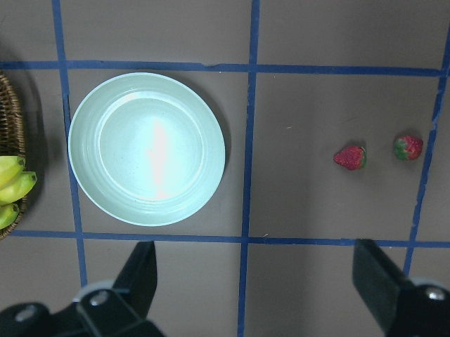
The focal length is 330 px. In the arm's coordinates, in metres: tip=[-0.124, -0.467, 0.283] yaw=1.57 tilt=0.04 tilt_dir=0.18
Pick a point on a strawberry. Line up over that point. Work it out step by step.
Strawberry: at (352, 158)
Where the gripper would land: (242, 145)
Gap right in the picture ≈ 0.136 m
Gap up in the picture ≈ -0.014 m
Picture right, in the arm's axes = (cos(yaw), sin(yaw)) = (cos(1.57), sin(1.57)) = (0.001, 1.000)
Picture up, in the arm's axes = (-sin(yaw), cos(yaw)) = (-1.000, 0.001)
Move = gap right × picture right + gap up × picture up = 0.136 × (0.001, 1.000) + (-0.014) × (-1.000, 0.001) = (0.014, 0.136) m
Goal = tip + move = (-0.124, -0.467) + (0.014, 0.136) = (-0.110, -0.331) m
Distance to move = √(0.014² + 0.136²) = 0.137 m
Lined up before the move (within 0.02 m)? 0.137 ≥ 0.02, so no
